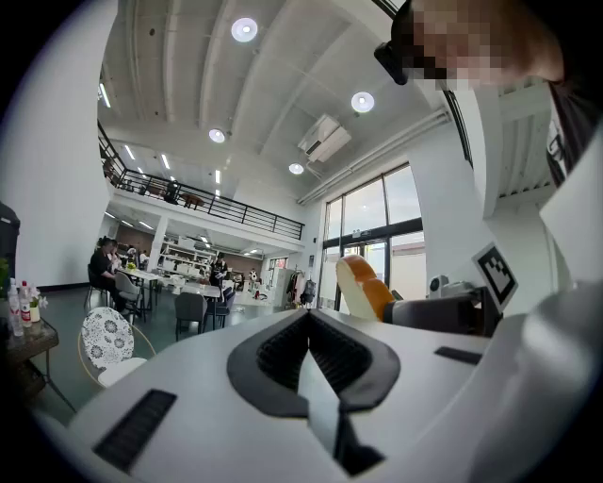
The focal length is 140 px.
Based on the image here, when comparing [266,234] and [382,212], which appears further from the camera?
[266,234]

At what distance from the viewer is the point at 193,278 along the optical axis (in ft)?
13.382

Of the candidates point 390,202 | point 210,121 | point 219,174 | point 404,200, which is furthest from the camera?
point 219,174

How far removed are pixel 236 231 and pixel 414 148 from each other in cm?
588.0

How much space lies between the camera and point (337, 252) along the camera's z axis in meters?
4.765

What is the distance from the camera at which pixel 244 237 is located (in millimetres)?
4902

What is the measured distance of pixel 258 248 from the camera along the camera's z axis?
6905 mm

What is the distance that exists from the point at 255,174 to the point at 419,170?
5778 millimetres

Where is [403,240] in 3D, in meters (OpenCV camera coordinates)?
(2.414, -0.015, 3.011)

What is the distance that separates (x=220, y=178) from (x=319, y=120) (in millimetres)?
5317

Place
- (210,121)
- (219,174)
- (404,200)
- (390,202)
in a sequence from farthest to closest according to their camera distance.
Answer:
(219,174), (210,121), (390,202), (404,200)

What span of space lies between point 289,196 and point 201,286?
17.398ft

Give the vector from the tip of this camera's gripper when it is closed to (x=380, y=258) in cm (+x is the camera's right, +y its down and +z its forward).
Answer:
(196.9, 41.6, 327.6)

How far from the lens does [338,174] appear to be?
4462 millimetres

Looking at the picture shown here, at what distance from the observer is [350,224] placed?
4.518m

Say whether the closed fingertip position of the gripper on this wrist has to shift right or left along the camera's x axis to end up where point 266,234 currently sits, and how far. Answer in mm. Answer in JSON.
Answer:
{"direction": "left", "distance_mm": 1415}

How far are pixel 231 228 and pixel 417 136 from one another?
20.394ft

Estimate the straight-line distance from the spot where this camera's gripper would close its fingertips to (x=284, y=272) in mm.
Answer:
6157

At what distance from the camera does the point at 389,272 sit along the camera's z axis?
3052 millimetres

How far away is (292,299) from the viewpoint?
4.998 meters

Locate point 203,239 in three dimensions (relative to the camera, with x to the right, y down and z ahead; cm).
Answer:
(-490.0, -7.7, 614.1)

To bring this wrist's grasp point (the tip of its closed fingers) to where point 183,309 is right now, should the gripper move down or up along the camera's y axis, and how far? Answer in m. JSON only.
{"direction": "down", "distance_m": 0.853}

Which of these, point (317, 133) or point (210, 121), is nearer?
point (317, 133)

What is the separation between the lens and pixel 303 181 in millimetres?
6372

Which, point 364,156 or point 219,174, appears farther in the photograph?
point 219,174

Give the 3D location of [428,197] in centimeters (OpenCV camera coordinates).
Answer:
(260.9, -90.1, 234.3)

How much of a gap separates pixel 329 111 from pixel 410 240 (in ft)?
13.706
